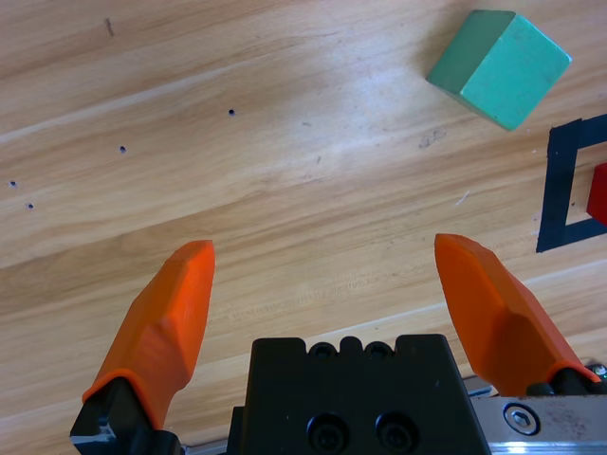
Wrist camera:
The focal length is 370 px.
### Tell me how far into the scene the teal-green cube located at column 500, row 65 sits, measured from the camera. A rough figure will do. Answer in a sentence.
The range from the camera to the teal-green cube located at column 500, row 65 is 17 cm.

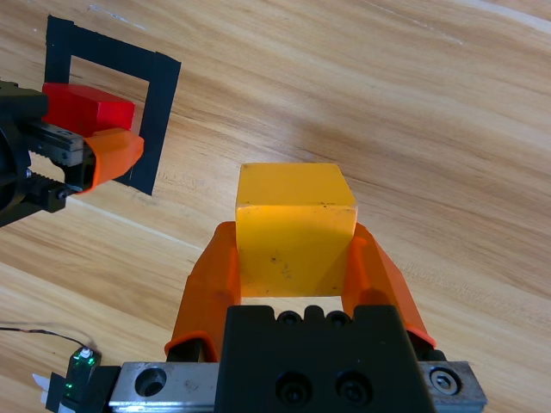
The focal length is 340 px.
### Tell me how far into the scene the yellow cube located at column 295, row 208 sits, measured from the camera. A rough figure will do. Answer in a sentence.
The range from the camera to the yellow cube located at column 295, row 208 is 12 cm.

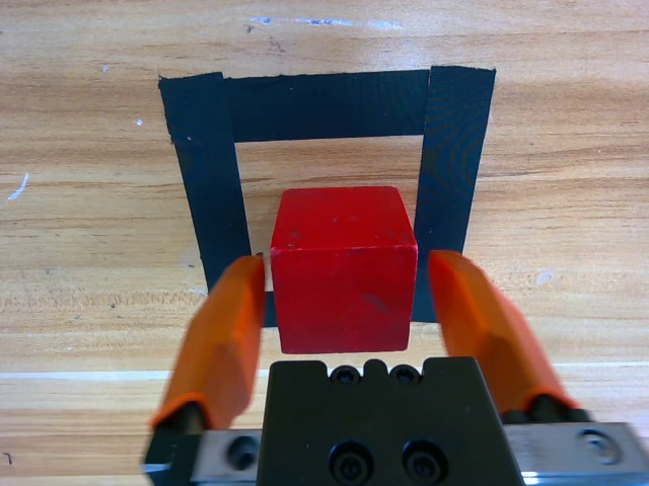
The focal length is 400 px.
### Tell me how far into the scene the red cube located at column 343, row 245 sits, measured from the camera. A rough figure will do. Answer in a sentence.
The range from the camera to the red cube located at column 343, row 245 is 11 cm.

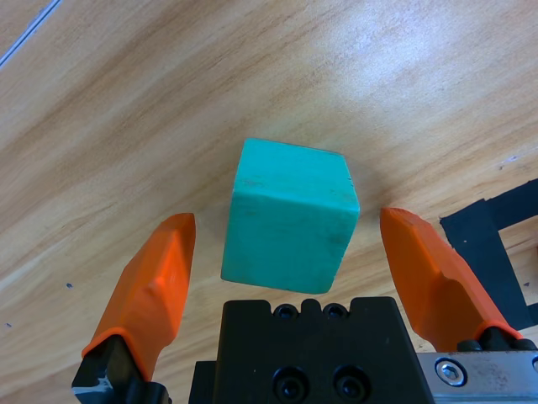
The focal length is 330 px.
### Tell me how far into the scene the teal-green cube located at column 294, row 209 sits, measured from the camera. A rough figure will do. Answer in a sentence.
The range from the camera to the teal-green cube located at column 294, row 209 is 10 cm.

